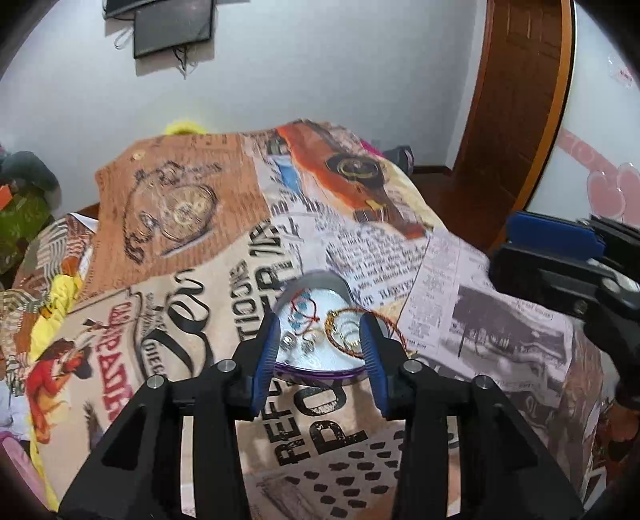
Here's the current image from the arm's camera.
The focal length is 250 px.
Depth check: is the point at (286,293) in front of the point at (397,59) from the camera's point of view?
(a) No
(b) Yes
b

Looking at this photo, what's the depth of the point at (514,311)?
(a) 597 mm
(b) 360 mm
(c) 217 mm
c

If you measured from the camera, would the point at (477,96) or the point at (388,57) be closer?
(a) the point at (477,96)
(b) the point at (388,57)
b

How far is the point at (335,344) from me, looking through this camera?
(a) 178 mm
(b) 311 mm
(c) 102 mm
a

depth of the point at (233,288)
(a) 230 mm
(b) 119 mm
a

